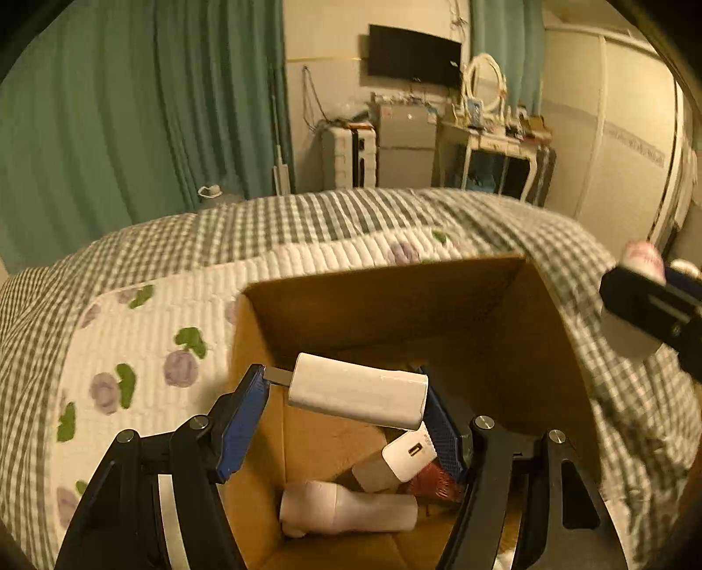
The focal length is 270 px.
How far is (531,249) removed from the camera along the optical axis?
289 mm

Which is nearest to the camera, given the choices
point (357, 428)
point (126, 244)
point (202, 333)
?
point (357, 428)

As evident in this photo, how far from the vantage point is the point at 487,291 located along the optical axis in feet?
0.67

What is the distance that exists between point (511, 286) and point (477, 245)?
16.2cm

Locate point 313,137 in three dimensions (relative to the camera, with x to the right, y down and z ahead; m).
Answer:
(-0.198, -1.176, 1.683)

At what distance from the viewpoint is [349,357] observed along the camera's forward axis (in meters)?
0.25

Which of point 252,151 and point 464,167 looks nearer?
point 464,167

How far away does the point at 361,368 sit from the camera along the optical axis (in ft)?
0.32

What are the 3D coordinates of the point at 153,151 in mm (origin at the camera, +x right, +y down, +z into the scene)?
(-1221, -974, 1242)

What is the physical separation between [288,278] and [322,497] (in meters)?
0.15

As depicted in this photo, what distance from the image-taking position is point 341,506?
146mm

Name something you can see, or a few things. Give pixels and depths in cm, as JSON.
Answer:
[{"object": "pale pink bottle", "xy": [351, 511], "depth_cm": 14.5}, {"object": "white plug-shaped charger", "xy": [358, 390], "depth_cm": 9.3}, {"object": "white USB adapter", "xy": [410, 454], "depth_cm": 15.0}, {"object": "open cardboard box", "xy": [386, 303], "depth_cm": 20.1}]

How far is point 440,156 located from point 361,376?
213.4 centimetres

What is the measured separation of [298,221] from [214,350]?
0.23 m

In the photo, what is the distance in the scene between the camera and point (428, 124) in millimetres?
1403

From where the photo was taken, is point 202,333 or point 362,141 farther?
point 362,141

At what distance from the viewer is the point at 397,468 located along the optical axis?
0.463 feet

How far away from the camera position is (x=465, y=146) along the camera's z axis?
145.8cm
